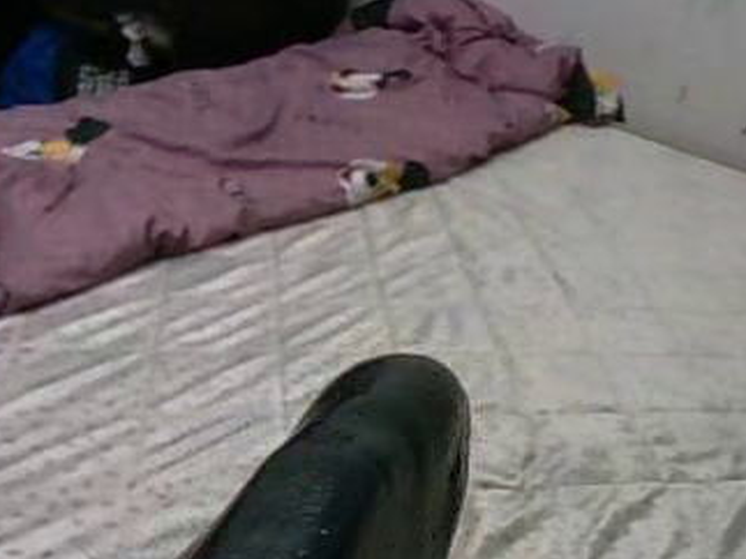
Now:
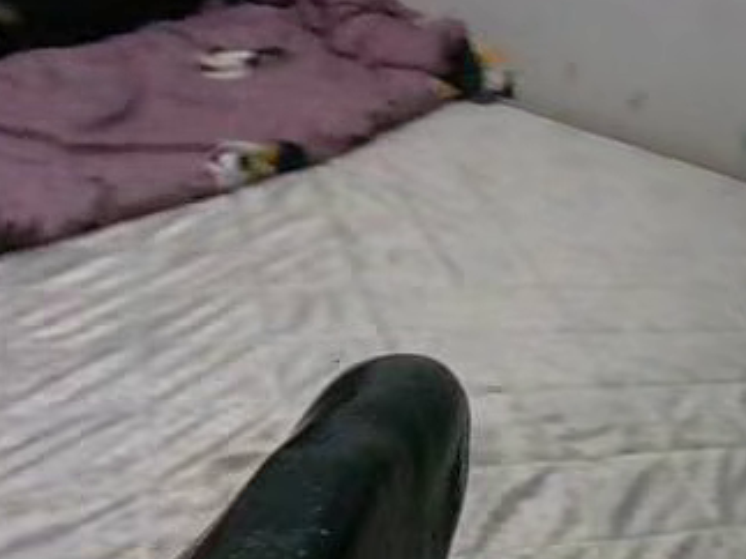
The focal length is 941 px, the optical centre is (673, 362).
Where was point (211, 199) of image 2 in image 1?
[342, 214]
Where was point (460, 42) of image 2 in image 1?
[575, 68]
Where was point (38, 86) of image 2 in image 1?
[189, 105]
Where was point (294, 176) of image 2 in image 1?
[417, 194]
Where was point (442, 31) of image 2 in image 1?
[558, 56]
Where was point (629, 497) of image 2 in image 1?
[737, 523]
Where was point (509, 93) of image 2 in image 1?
[620, 118]
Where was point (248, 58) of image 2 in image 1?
[377, 80]
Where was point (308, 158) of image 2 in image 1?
[430, 176]
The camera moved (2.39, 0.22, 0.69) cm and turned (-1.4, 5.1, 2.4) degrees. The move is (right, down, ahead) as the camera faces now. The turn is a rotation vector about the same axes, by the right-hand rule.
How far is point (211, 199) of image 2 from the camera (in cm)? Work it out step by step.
Same point in image 1: (342, 214)
Lens distortion: small
Without the rotation = (342, 214) rotated by (1.4, -5.1, -2.4) degrees = (236, 201)
Shift in x = 236 - 211 = 25 px
Pixels from centre = 236 - 673 = -437 px
Depth = (focal length * move right - pixels from centre * move ahead) / shift = (941 * 2.39 - (-437) * 0.69) / 25 = (2248.99 - (-301.53)) / 25 = 2550.52 / 25 = 102.0 cm
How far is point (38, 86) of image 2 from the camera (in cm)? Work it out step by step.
Same point in image 1: (189, 105)
Lens distortion: small
Without the rotation = (189, 105) rotated by (1.4, -5.1, -2.4) degrees = (62, 89)
Shift in x = 62 - 38 = 24 px
Pixels from centre = 62 - 673 = -611 px
Depth = (focal length * move right - pixels from centre * move ahead) / shift = (941 * 2.39 - (-611) * 0.69) / 24 = (2248.99 - (-421.59)) / 24 = 2670.58 / 24 = 111.3 cm
